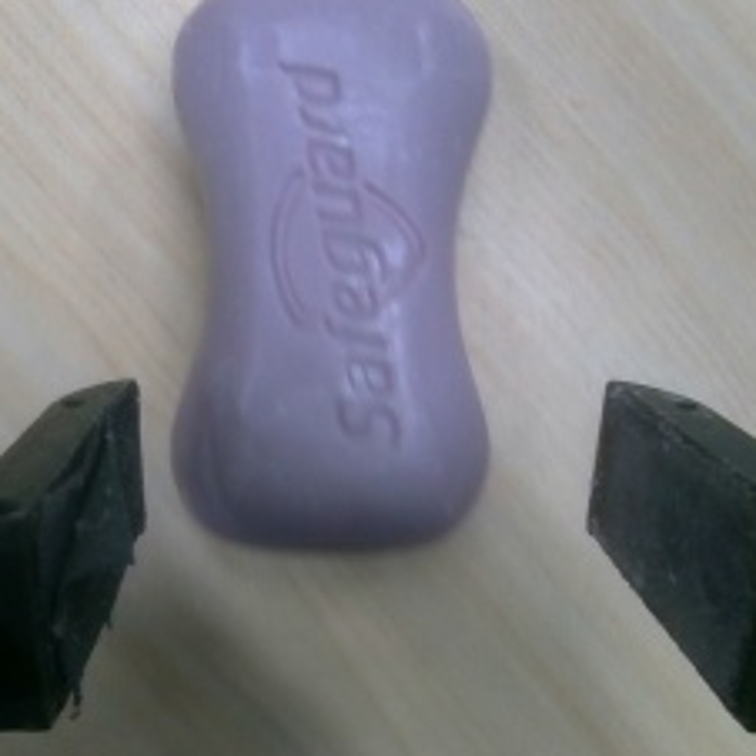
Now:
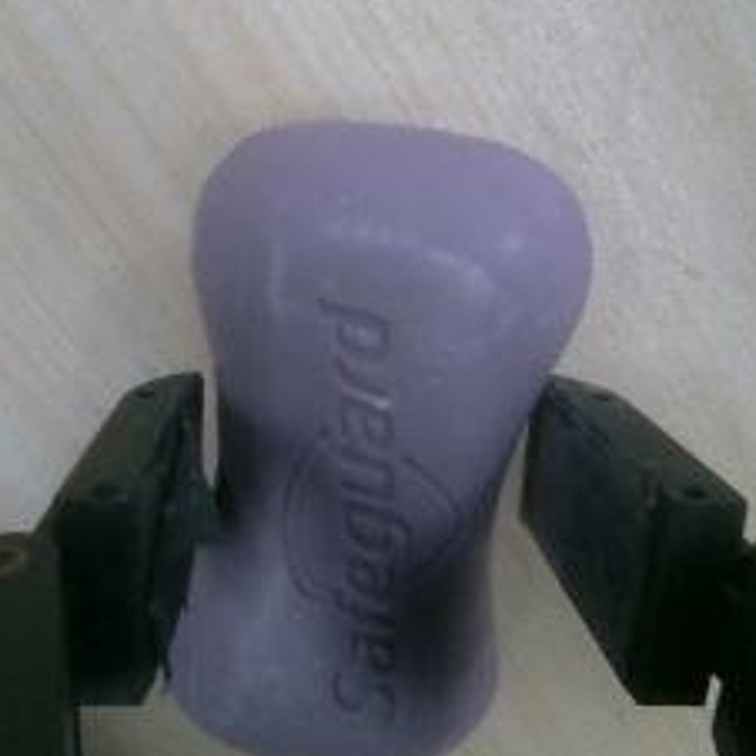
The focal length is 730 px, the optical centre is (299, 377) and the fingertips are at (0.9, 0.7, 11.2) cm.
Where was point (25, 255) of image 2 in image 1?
[27, 151]
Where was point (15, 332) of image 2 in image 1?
[21, 220]
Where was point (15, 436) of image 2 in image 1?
[21, 318]
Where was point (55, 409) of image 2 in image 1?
[57, 285]
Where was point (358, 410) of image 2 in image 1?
[322, 150]
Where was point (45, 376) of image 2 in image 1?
[49, 257]
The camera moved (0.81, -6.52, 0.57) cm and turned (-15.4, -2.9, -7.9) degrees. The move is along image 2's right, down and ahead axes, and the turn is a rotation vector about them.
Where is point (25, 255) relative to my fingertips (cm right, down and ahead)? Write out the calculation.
Same point in image 1: (27, 151)
Lens distortion: small
Corrected for the turn = (27, 151) rotated by (15.4, 2.9, 7.9) degrees = (86, -122)
Shift in y = -122 - 255 = -377 px
Pixels from centre = -122 - 377 = -499 px
Depth = (focal length × move down - pixels from centre × move ahead) / shift = (730 × (-6.52) - (-499) × 0.57) / (-377) = (-4759.6 - (-284.43)) / (-377) = -4475.17 / (-377) = 11.9 cm
Right of the camera = (x - centre x) × depth / focal length = (25 - 299) × 11.9 / 730 = -4.5 cm
Down from the camera = (y - centre y) × depth / focal length = (255 - 377) × 11.9 / 730 = -2.0 cm
Offset = (right, down, depth) - fingertips = (-4.5, -2.0, 11.9) - (0.9, 0.7, 11.2) = (-5.4, -2.7, 0.7) cm
Between the fingers? no
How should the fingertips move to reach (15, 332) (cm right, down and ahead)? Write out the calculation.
Same point in image 1: (21, 220)
Lens distortion: small
Corrected for the turn = (21, 220) rotated by (15.4, 2.9, 7.9) degrees = (76, -37)
Shift in y = -37 - 332 = -369 px
Pixels from centre = -37 - 377 = -414 px
Depth = (focal length × move down - pixels from centre × move ahead) / shift = (730 × (-6.52) - (-414) × 0.57) / (-369) = (-4759.6 - (-235.98)) / (-369) = -4523.62 / (-369) = 12.3 cm
Right of the camera = (x - centre x) × depth / focal length = (15 - 299) × 12.3 / 730 = -4.8 cm
Down from the camera = (y - centre y) × depth / focal length = (332 - 377) × 12.3 / 730 = -0.8 cm
Offset = (right, down, depth) - fingertips = (-4.8, -0.8, 12.3) - (0.9, 0.7, 11.2) = (-5.7, -1.5, 1.1) cm
Between the fingers? no
